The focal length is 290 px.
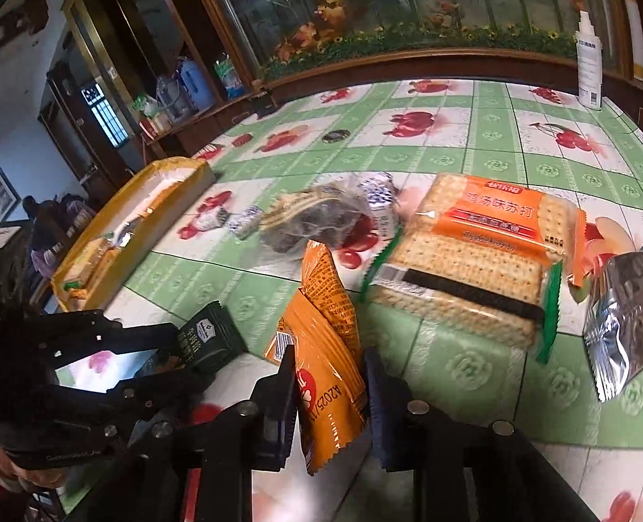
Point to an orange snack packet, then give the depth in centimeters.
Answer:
(327, 355), 9.8 centimeters

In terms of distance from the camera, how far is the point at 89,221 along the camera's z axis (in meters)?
2.482

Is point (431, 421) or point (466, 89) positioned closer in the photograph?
point (431, 421)

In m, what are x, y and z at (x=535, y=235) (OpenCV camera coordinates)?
(0.123, -0.017, 0.131)

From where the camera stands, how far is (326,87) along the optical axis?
115.0 cm

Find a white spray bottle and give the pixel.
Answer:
[590, 67]

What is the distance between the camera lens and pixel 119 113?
67.39 inches

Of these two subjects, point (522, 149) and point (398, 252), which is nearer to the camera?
point (398, 252)

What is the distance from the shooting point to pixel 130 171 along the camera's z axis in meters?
3.091

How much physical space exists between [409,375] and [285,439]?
0.259 feet

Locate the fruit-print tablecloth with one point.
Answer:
[485, 114]

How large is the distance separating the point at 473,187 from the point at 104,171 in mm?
4103

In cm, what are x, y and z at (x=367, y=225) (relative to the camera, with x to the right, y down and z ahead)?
(3.4, -2.6, 21.1)

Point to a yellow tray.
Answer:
(136,221)

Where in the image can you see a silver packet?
(634, 318)

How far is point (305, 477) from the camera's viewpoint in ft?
0.350

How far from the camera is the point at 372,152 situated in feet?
0.961

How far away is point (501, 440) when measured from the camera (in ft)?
0.182

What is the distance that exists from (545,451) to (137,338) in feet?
0.809

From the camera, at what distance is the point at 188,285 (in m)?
0.242

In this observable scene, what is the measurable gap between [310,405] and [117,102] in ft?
8.596

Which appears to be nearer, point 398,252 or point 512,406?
point 512,406
